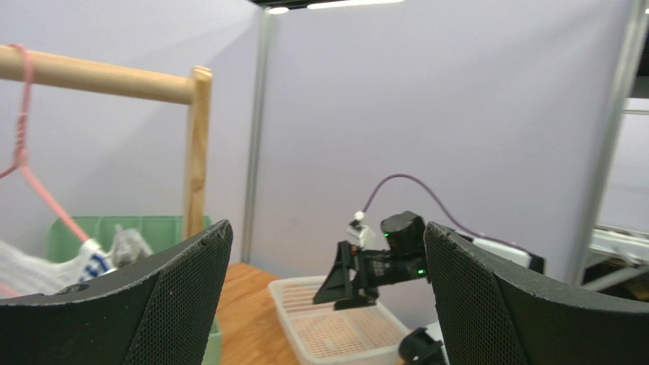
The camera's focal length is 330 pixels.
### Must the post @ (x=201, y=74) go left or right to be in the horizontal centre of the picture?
right

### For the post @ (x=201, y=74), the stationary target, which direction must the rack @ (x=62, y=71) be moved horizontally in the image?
right

